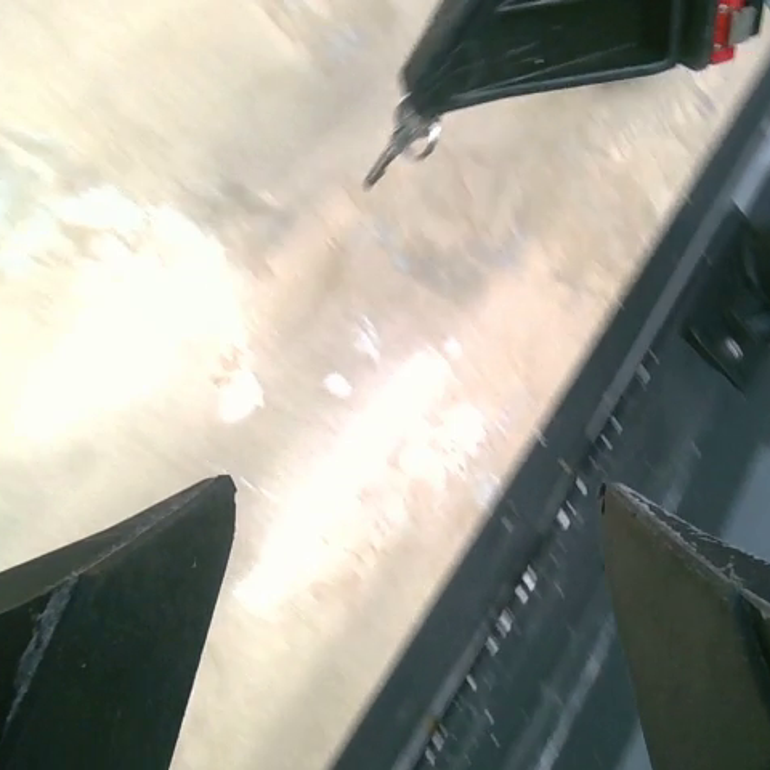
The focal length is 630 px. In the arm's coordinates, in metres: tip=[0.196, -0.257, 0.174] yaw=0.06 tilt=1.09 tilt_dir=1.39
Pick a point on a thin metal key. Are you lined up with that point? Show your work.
Thin metal key: pixel (414, 129)
Where the gripper would land if it went straight down: (278, 502)
Error right in the image ≈ 0.008 m
Error up in the image ≈ 0.113 m
Image right, in the arm's axes = (cos(yaw), sin(yaw)) = (cos(0.06), sin(0.06)) = (0.998, 0.060)
Image up, in the arm's axes = (-sin(yaw), cos(yaw)) = (-0.060, 0.998)
Move = error right * image right + error up * image up = 0.008 * (0.998, 0.060) + 0.113 * (-0.060, 0.998) = (0.001, 0.113) m
Target = tip + move = (0.196, -0.257) + (0.001, 0.113) = (0.197, -0.144) m
Length of the move = sqrt(0.001^2 + 0.113^2) = 0.113 m
Lined up (within 0.02 m)? 0.113 >= 0.02, so no
